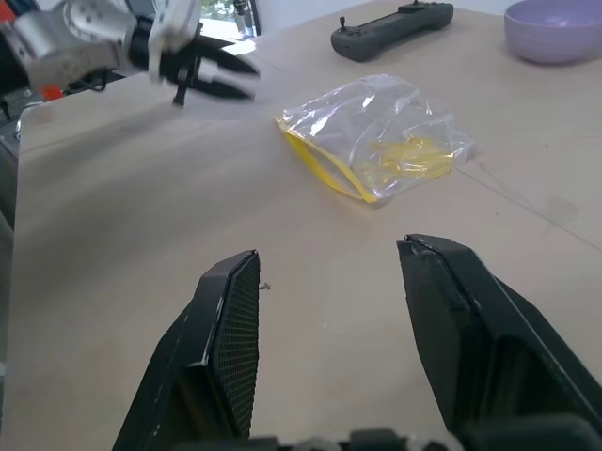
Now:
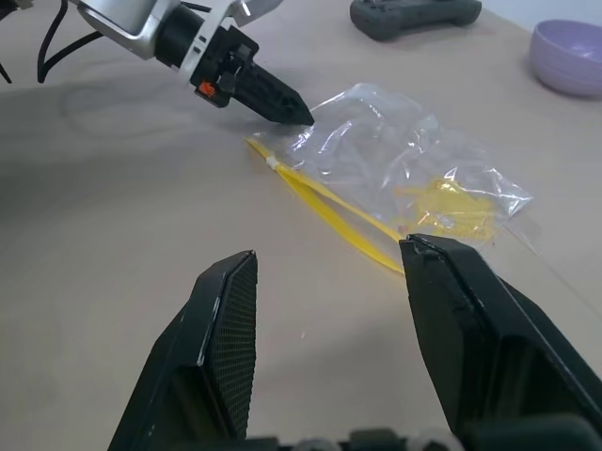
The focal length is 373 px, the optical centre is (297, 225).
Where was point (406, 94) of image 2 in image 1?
[394, 100]
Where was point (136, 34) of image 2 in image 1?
moved
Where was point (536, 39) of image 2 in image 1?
[508, 23]
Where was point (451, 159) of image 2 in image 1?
[445, 147]
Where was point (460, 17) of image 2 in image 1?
[435, 22]
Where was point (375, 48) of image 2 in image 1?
[358, 68]
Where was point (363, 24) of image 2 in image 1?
[344, 51]
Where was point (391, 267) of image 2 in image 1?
hidden
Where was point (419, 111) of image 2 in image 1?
[407, 112]
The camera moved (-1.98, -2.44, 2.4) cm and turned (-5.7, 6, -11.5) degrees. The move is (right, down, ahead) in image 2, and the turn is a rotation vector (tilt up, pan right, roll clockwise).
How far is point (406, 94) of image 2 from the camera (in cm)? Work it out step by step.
Match in image 1: (394, 100)
Lens distortion: small
With the camera's turn undone = (394, 100) rotated by (5.7, -6, 11.5) degrees = (383, 80)
Parallax in x = 383 - 406 = -23 px
Pixels from centre = 383 - 297 = 86 px
Depth = (focal length · move right - pixels from centre · move ahead) / parallax = (373 · (-1.98) - 86 · 2.4) / (-23) = (-738.54 - 206.4) / (-23) = -944.94 / (-23) = 41.1 cm
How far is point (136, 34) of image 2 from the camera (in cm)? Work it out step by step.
Match in image 1: it moved, so can't triangulate
Estimated depth ≈ 28.2 cm
